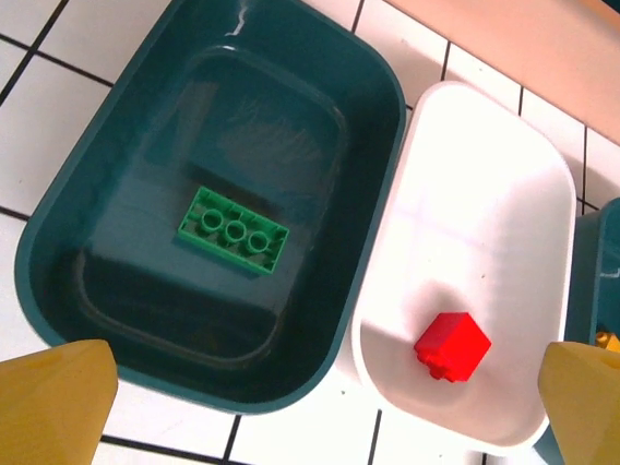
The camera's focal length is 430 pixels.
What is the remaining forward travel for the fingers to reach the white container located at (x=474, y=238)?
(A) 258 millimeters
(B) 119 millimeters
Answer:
(A)
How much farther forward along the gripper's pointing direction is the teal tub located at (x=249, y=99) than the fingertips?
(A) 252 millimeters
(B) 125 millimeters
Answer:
(A)
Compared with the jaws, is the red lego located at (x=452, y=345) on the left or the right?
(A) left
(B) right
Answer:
(B)
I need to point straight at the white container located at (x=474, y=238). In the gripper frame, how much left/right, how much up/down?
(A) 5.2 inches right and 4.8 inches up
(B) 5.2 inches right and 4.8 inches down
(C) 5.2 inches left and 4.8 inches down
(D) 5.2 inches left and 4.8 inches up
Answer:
(B)
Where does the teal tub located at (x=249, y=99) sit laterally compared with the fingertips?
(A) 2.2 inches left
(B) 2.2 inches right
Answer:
(A)
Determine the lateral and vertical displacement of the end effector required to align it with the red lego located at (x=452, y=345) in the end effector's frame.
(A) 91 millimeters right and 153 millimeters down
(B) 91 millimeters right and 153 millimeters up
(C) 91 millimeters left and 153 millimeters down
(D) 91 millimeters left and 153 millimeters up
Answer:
(A)
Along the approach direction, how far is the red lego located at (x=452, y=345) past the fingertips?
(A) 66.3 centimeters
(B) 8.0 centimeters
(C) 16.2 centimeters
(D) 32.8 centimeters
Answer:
(C)
